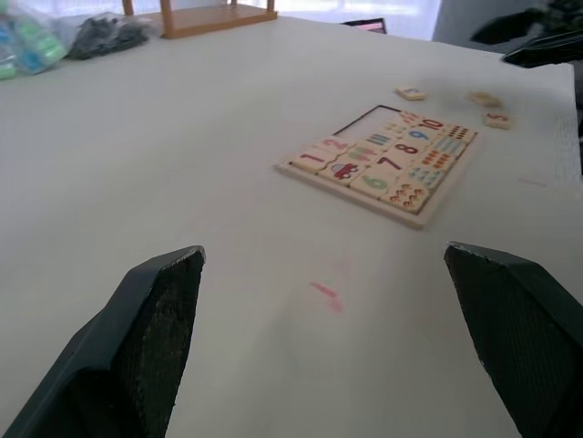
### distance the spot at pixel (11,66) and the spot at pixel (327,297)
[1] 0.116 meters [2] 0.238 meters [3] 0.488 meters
3

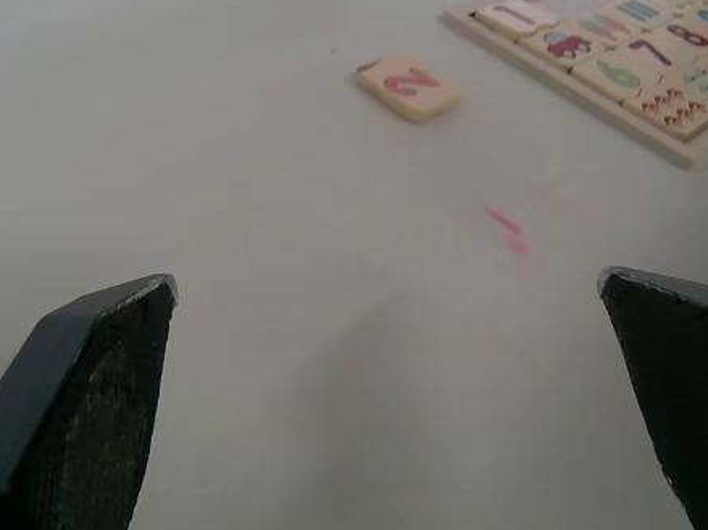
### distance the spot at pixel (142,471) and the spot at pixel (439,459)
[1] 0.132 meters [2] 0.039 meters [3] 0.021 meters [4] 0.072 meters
4

